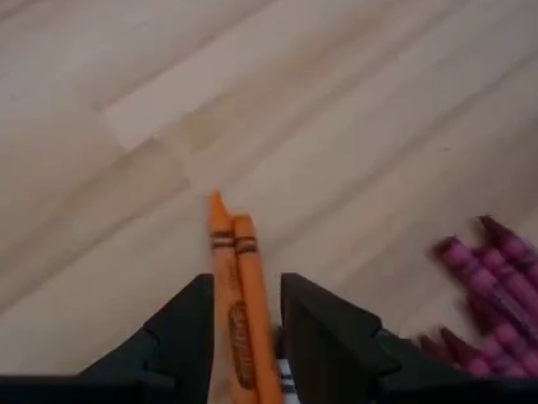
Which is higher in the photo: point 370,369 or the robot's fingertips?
the robot's fingertips
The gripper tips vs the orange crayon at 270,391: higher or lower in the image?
higher
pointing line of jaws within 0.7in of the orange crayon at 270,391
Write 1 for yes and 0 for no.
0
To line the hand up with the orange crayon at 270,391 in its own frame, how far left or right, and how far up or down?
0.3in to the right, then 1.7in down
